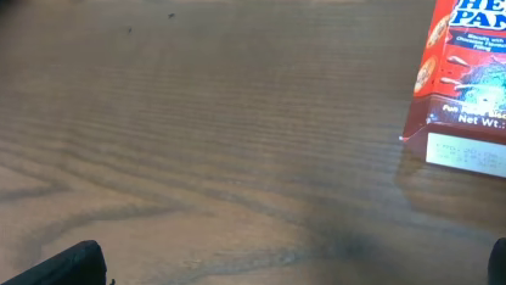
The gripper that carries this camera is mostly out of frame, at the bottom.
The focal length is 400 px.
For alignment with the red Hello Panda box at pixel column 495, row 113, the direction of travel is right.
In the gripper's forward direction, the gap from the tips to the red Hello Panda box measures eighty-nine millimetres.
